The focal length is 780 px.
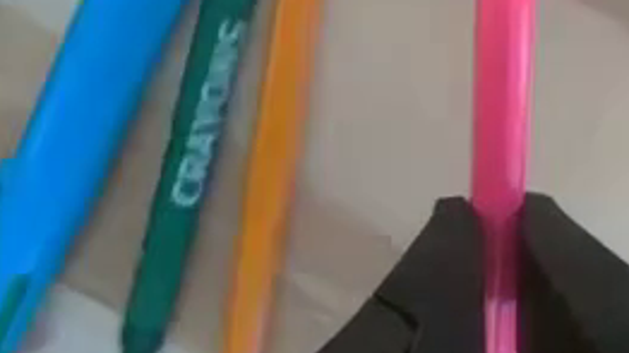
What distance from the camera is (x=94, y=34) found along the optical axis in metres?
0.125

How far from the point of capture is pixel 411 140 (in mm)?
137

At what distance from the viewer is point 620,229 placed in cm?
14.0

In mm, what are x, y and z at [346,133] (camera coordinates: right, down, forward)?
(6, -8, 137)

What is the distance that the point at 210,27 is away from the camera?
0.127m

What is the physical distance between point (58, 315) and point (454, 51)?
8.5 centimetres

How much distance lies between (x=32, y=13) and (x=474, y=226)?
0.083m

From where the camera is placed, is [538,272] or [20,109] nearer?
[538,272]

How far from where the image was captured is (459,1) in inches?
5.07

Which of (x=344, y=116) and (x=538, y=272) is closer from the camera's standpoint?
(x=538, y=272)

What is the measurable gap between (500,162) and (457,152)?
0.127ft

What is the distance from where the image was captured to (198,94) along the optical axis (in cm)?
13.1

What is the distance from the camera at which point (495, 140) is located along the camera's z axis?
0.321 ft

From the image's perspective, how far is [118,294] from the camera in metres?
0.148

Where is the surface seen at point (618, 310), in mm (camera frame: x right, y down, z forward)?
(28, 12, 71)

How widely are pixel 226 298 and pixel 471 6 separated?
68mm

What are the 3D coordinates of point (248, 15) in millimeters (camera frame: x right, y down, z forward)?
(-10, -26, 128)

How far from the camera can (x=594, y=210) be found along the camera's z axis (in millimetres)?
139

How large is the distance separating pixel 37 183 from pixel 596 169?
9.5 centimetres
